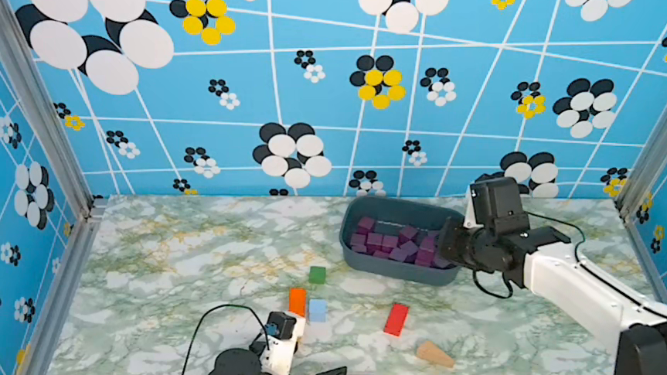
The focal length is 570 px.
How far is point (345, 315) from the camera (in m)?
1.056
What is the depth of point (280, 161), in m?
1.190
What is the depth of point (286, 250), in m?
1.154
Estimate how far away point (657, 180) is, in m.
1.165
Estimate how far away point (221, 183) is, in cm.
124.2
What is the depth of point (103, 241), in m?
1.169
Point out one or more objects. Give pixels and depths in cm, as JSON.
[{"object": "red brick", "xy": [397, 313], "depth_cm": 104.9}]
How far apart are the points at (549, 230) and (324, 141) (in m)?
0.551
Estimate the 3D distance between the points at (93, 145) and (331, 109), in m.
0.490
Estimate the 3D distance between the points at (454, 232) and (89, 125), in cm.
74.1
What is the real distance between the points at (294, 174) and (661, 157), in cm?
74.2
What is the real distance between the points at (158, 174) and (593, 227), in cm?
92.3
